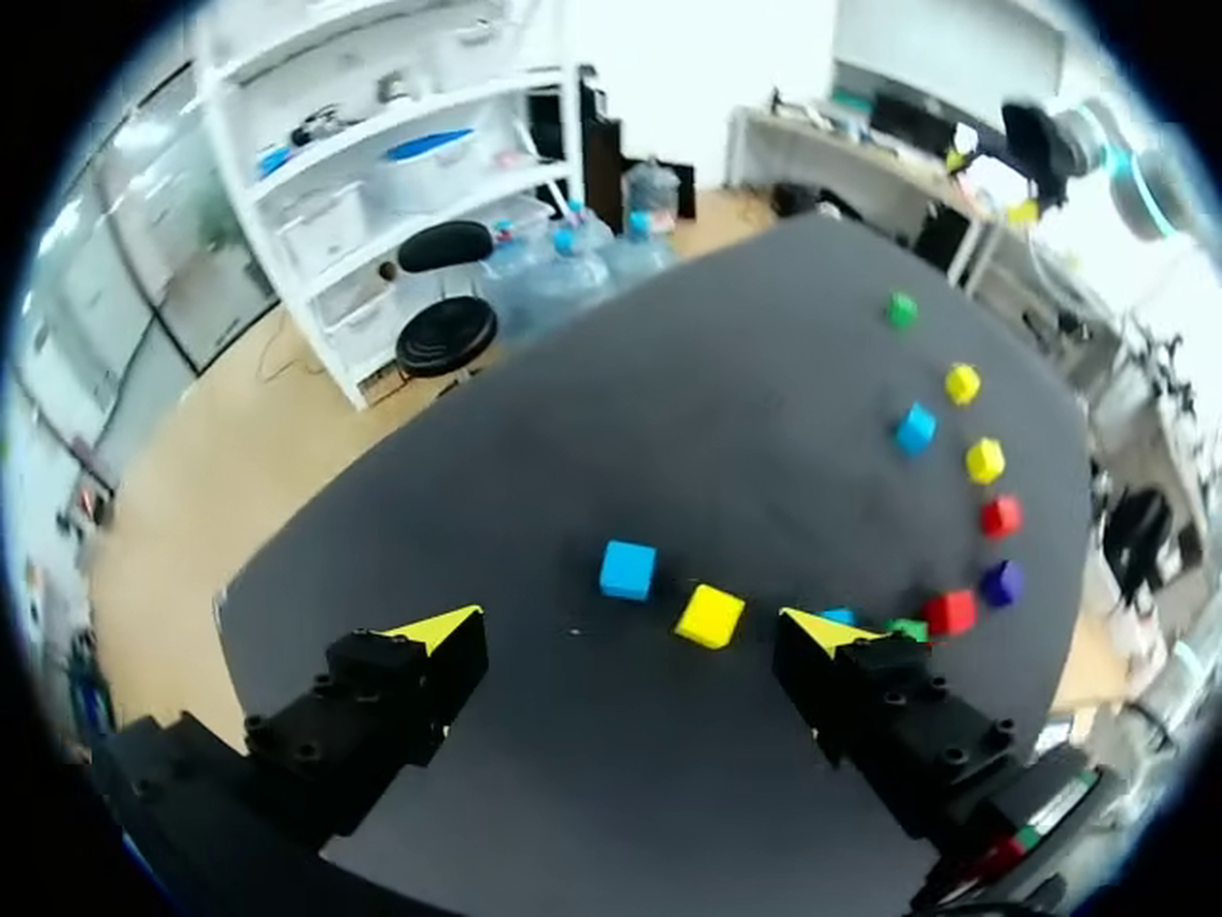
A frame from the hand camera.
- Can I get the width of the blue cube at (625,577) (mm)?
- About 32 mm across.
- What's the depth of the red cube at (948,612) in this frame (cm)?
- Around 21.4 cm.
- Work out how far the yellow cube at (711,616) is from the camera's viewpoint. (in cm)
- The camera is 22.7 cm from the yellow cube at (711,616).
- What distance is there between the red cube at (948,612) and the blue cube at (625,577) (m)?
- Straight line: 0.244 m.
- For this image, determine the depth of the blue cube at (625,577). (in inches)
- Maybe 9.4 in.
